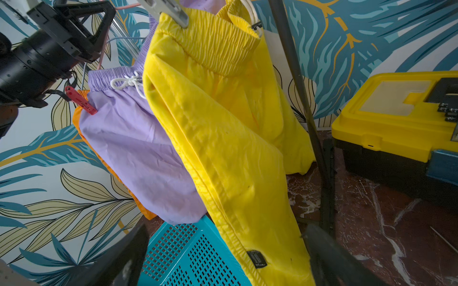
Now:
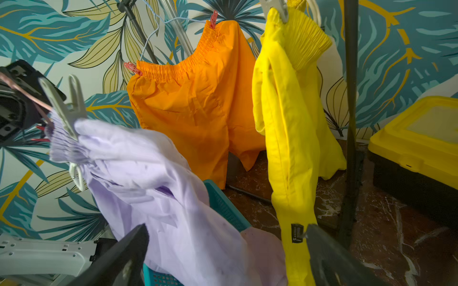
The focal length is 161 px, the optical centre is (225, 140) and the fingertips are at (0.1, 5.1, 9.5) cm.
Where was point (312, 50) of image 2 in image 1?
[235, 52]
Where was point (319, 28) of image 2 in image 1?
[235, 26]
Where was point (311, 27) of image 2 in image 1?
[224, 27]
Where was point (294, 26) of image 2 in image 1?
[200, 29]
